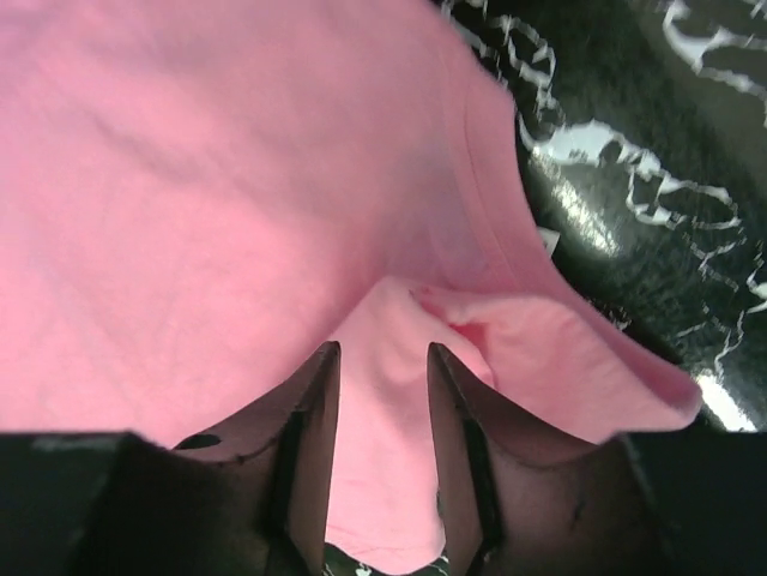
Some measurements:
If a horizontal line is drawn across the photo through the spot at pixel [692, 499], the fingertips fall above it.
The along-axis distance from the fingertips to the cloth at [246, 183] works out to 8.8 cm.
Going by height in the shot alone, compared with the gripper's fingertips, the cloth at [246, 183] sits higher.
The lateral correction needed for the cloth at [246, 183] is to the left.
